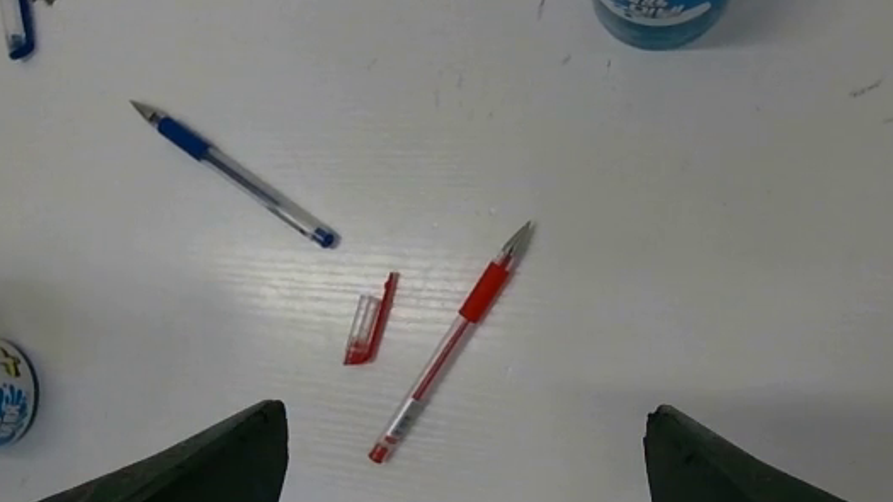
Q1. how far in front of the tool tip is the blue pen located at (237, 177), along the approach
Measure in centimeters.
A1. Approx. 19.7 centimeters.

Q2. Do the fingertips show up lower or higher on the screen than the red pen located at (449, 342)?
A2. In the photo, the fingertips appear lower than the red pen located at (449, 342).

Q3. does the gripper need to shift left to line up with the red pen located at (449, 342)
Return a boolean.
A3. true

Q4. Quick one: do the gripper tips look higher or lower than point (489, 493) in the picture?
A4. In the picture, the gripper tips appear higher than point (489, 493).

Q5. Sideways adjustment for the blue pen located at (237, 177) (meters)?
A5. Just about 0.124 meters to the left.

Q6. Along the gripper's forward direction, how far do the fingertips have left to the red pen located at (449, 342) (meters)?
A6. 0.120 meters or so.

